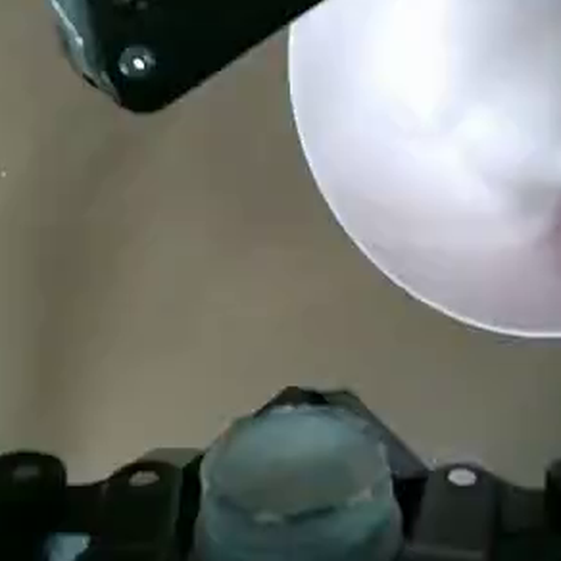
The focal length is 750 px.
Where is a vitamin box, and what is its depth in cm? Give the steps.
Location: (294, 469)
Endpoints: (200, 512), (400, 512)
Span in the image = 400 - 200 = 200 px
Physical span ≈ 2.6 cm
Depth = focal length × physical span / span in the image = 750 × 2.6 / 200 = 9.8 cm
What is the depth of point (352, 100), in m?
0.213
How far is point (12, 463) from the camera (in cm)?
10.4
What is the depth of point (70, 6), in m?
0.109
